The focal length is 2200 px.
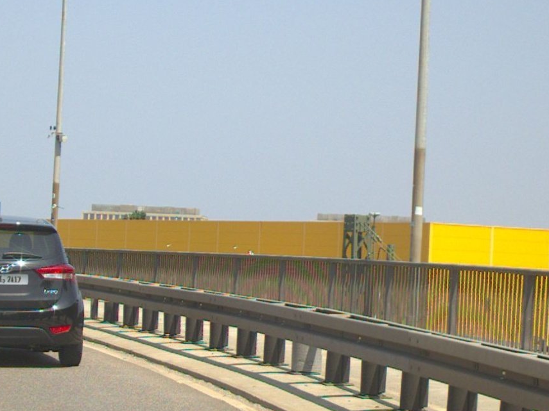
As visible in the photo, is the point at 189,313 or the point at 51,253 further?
the point at 189,313

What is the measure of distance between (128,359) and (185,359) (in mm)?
619

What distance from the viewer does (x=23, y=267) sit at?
2212 centimetres

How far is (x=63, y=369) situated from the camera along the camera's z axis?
2163 cm

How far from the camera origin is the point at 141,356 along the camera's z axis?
937 inches

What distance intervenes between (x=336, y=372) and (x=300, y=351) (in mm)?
2512

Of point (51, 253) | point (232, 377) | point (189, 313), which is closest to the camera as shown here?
point (232, 377)

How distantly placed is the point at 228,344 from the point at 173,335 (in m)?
2.13

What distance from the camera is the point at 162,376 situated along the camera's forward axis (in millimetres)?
20679

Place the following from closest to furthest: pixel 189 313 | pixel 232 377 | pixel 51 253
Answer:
pixel 232 377, pixel 51 253, pixel 189 313

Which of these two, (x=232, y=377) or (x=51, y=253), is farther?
(x=51, y=253)

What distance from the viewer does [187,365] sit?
22.1 metres

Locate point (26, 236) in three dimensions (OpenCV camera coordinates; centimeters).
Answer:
(-253, 31, 2237)

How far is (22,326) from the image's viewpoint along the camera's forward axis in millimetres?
22065

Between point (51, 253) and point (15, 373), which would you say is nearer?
point (15, 373)

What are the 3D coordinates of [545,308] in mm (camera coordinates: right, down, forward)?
(2771, 1053, 22707)

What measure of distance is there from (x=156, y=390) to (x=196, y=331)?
295 inches

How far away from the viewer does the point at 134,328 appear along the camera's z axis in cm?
2780

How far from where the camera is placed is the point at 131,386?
64.2 feet

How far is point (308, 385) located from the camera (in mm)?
18738

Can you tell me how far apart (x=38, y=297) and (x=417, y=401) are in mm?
6234

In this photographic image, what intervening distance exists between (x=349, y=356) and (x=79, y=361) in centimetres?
431

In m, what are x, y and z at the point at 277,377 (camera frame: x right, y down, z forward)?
(0.02, 1.52, 19.49)
